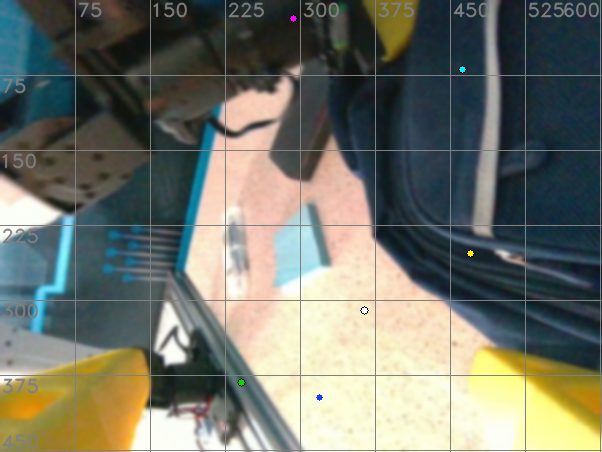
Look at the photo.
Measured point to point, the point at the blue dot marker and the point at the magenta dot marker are 331 millimeters apart.
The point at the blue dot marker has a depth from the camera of 368 millimeters.
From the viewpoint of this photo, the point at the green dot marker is 501 millimeters away.
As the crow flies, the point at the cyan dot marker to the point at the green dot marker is 456 millimeters.
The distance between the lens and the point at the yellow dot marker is 199 millimeters.
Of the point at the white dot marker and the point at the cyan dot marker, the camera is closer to the point at the cyan dot marker.
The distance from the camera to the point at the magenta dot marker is 188 millimeters.
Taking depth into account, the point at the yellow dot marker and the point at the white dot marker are 150 millimeters apart.
